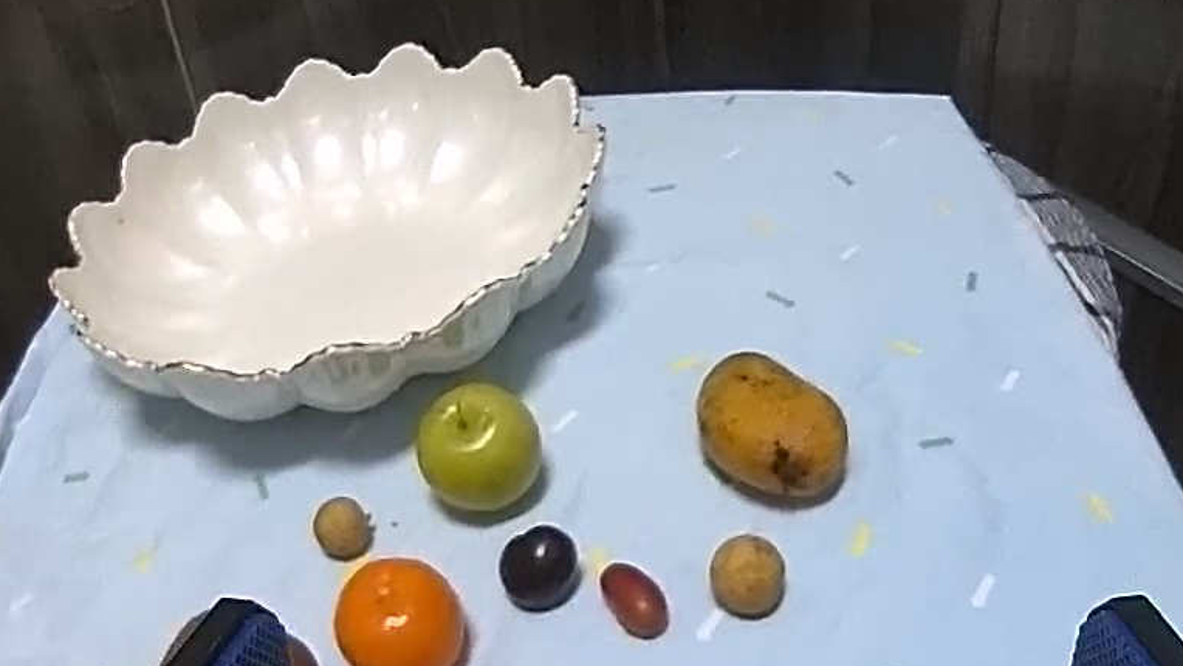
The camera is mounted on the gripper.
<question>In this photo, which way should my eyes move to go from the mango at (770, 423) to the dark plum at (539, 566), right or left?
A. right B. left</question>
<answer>B</answer>
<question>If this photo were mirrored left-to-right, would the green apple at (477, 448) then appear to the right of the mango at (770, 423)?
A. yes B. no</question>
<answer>A</answer>
